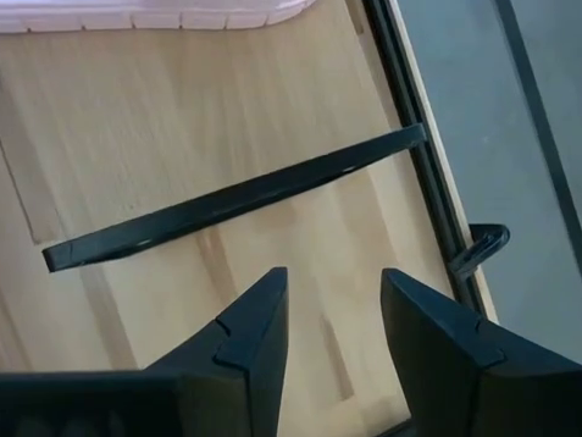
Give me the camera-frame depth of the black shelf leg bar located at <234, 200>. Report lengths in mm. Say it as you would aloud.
one hundred ninety-nine millimetres
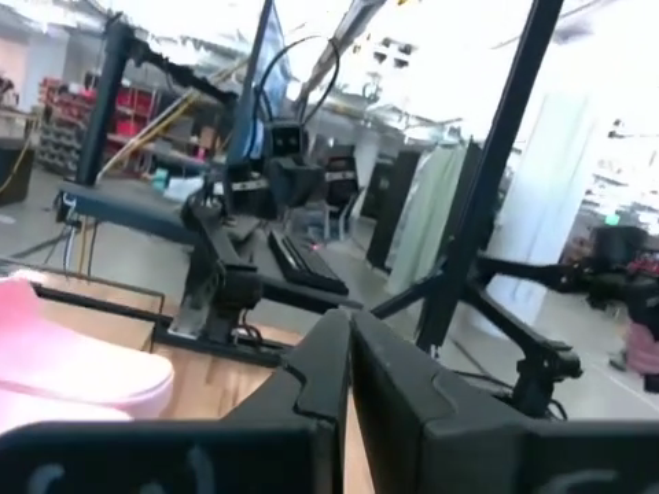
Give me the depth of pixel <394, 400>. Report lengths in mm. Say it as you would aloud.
sixty-nine millimetres
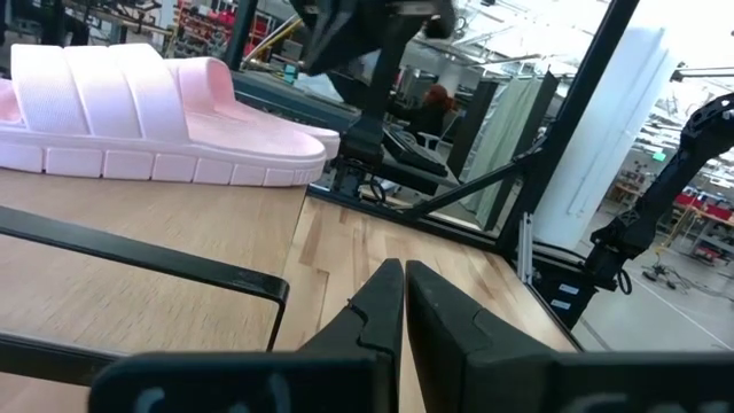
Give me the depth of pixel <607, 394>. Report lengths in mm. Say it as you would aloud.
thirty-six millimetres
